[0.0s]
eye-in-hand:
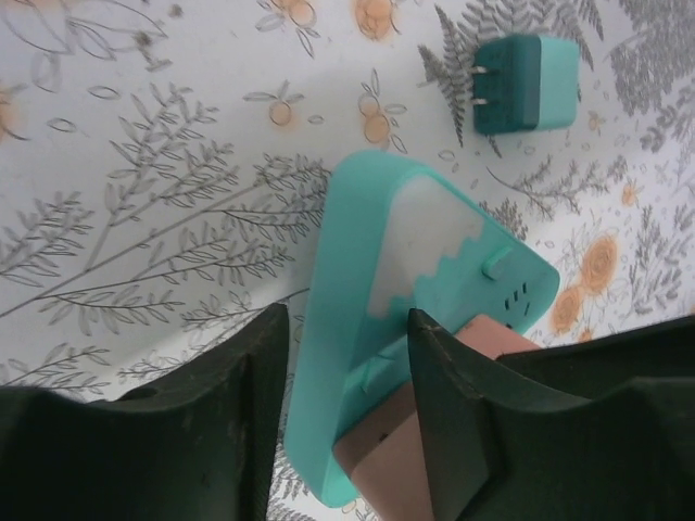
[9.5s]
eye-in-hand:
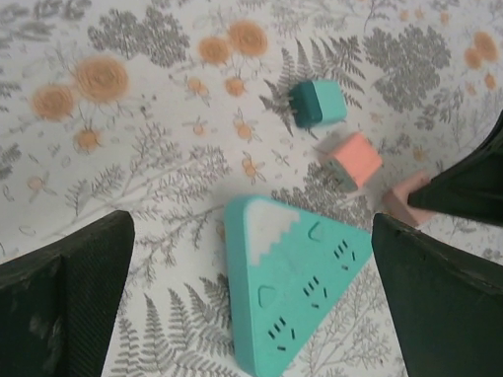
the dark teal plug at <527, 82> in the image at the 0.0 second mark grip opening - 0.050 m
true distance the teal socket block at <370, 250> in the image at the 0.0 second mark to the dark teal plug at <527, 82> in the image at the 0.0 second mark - 0.112 m
